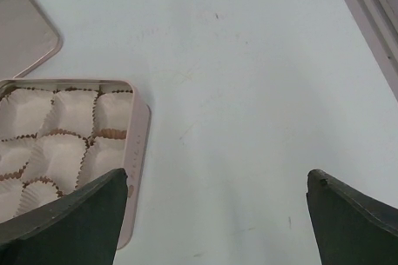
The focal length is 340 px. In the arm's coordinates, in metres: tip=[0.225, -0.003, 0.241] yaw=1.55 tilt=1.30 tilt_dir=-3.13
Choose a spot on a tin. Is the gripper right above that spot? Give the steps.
Tin: at (138, 156)
Spot straight below the gripper: (244, 239)
Error right in the picture ≈ -0.116 m
Error up in the picture ≈ 0.090 m
Picture right, in the arm's axes = (cos(yaw), sin(yaw)) = (cos(1.55), sin(1.55)) = (0.021, 1.000)
Picture up, in the arm's axes = (-sin(yaw), cos(yaw)) = (-1.000, 0.021)
Move = error right * picture right + error up * picture up = -0.116 * (0.021, 1.000) + 0.090 * (-1.000, 0.021) = (-0.092, -0.114) m
New position = tip + move = (0.225, -0.003) + (-0.092, -0.114) = (0.133, -0.117) m
Length of the move = sqrt((-0.092)^2 + (-0.114)^2) = 0.146 m
Lined up (within 0.02 m)? 0.146 >= 0.02, so no
